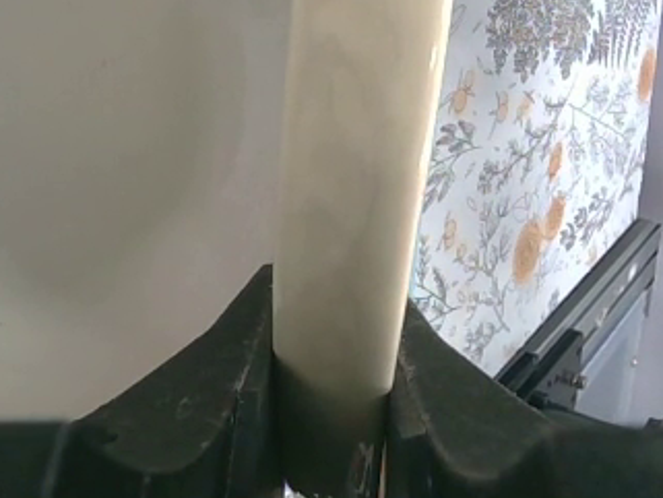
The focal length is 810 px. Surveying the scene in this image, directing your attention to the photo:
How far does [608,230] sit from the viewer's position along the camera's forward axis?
59.4 cm

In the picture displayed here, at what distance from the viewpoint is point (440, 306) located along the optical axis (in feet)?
1.265

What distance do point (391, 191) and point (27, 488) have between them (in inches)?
2.32

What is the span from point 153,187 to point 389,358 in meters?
0.132

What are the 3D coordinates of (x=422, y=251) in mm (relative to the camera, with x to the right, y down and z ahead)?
(40, 0, 355)

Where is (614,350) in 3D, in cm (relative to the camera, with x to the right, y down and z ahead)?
(23.8, 8.4, 68.6)

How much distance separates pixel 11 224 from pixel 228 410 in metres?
0.118

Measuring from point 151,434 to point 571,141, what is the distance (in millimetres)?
445

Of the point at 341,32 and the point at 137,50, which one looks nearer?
the point at 341,32

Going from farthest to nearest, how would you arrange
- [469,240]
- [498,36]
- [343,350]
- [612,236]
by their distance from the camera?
[612,236] → [469,240] → [498,36] → [343,350]

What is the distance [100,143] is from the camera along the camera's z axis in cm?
19.6

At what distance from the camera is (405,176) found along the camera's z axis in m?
0.087

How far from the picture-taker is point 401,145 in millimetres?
85

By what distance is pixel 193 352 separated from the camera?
0.338 ft

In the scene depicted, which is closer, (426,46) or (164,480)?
(164,480)

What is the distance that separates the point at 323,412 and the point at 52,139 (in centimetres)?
11.4

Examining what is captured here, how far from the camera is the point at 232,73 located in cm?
22.9

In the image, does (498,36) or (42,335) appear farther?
(498,36)

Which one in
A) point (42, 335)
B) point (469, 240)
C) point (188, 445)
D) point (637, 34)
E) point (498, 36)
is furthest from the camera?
point (637, 34)

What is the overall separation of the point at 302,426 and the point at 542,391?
44.8 centimetres

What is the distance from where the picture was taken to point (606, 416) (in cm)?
72.0

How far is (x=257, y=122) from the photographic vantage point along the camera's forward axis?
0.242 m

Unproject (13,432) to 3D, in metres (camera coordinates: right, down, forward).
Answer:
(-0.013, 0.008, 0.035)
